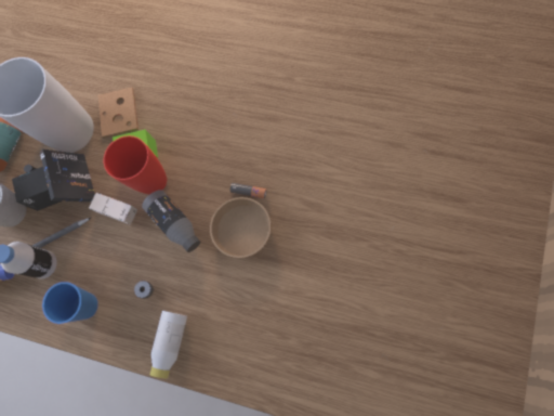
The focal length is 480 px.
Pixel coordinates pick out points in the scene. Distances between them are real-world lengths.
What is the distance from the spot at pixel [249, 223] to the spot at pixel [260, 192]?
6.0 centimeters
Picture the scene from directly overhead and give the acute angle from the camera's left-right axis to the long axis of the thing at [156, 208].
48 deg
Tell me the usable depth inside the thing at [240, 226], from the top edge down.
2.6 centimeters
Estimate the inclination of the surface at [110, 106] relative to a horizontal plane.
0 deg
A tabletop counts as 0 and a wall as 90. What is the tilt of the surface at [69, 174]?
57 deg
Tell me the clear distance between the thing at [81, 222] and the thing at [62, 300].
11.6 centimeters
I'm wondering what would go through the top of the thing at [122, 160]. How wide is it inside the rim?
7.5 centimeters
